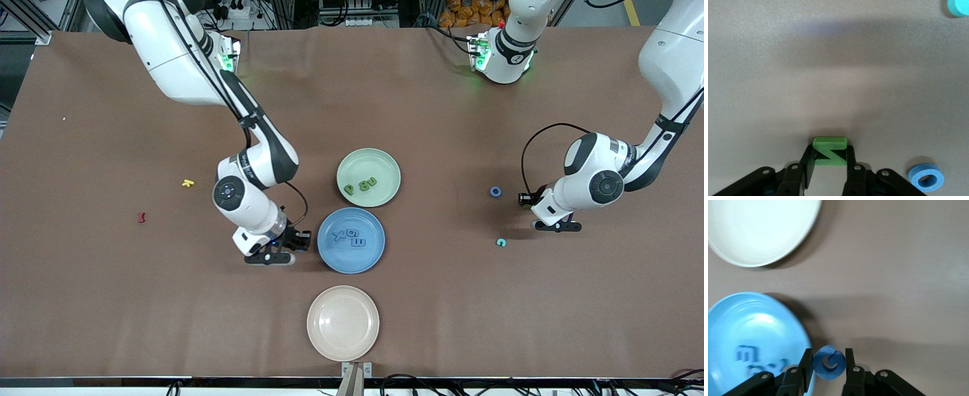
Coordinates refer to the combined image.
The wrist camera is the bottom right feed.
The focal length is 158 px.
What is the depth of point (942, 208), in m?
0.177
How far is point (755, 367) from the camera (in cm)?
24.6
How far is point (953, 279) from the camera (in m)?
0.177
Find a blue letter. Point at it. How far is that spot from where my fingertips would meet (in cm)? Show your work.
Where the fingertips would meet: at (829, 356), depth ≈ 16.4 cm
Blue letter: at (829, 362), depth ≈ 14.6 cm
Ahead = object depth - fingertip depth = 14.6 - 16.4 = -1.8 cm
Right of the fingertips ≈ 0.2 cm
Down from the fingertips ≈ 0.0 cm
Straight-line distance = sqrt(ahead^2 + right^2 + down^2) = sqrt((-1.8)^2 + 0.2^2 + 0.0^2) = 1.8 cm
